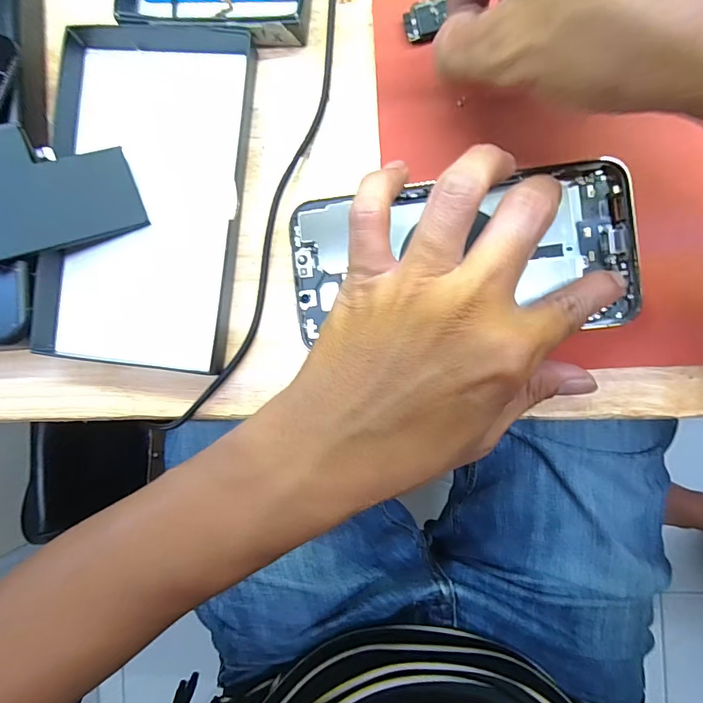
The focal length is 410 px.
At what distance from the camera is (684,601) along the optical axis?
1.082 metres

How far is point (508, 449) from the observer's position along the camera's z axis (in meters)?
0.364

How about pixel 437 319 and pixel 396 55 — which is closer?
pixel 437 319

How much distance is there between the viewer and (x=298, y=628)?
0.343m

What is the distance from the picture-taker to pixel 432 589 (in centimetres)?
33.5

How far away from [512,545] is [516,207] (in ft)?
0.994

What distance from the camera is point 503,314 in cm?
14.5

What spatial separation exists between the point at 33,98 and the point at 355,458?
0.253 m

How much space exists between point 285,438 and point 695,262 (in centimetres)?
19.7

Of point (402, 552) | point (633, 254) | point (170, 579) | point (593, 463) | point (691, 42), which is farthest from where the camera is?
point (402, 552)

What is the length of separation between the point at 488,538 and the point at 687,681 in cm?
122.6

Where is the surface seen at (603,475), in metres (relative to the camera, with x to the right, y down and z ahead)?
(0.189, 0.093, 0.312)

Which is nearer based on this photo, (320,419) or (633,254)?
(320,419)

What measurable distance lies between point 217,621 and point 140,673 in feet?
0.788

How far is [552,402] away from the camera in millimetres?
206

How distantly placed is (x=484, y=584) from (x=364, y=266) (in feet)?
1.049

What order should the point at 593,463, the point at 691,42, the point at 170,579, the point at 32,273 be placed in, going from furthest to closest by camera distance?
1. the point at 593,463
2. the point at 32,273
3. the point at 170,579
4. the point at 691,42

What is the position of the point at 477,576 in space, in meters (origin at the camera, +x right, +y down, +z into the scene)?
(0.109, 0.195, 0.359)

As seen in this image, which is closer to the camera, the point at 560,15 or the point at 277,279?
the point at 560,15

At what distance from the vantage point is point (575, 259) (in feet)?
0.644

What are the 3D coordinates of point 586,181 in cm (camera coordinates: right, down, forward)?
(11.0, -8.0, 19.5)

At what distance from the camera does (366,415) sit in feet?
0.475

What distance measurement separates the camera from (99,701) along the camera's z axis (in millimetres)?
457
